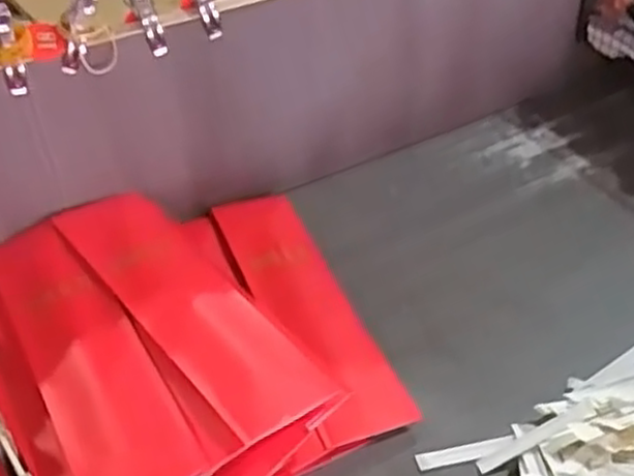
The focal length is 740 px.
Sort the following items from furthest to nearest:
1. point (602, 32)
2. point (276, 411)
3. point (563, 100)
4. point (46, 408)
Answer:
point (563, 100), point (602, 32), point (46, 408), point (276, 411)

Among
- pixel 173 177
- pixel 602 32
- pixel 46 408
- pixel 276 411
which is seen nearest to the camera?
pixel 276 411

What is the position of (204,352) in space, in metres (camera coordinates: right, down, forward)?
(-0.076, 0.077, 0.491)

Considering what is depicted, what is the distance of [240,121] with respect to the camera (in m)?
0.67

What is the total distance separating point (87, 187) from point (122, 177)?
3.1cm

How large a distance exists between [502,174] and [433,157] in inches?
2.86

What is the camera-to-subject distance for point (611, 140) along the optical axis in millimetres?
803

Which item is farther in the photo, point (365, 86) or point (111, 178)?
point (365, 86)

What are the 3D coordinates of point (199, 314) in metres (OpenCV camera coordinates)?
(-0.084, 0.055, 0.525)

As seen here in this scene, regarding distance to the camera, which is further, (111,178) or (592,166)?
(592,166)

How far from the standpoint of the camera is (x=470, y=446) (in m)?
0.53

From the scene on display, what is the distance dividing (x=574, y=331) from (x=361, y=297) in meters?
0.18

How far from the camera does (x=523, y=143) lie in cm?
80.5

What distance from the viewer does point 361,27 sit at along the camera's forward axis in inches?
26.09

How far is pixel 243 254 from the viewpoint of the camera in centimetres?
65.0

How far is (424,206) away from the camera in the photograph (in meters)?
0.73

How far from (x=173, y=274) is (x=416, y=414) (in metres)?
0.21

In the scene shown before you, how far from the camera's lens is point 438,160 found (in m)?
0.77

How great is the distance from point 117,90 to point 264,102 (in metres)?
0.14

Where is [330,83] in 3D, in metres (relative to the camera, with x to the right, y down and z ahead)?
(0.013, -0.140, 0.687)

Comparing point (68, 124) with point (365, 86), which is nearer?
point (68, 124)

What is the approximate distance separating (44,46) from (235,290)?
220 mm

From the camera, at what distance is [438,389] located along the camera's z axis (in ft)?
1.86
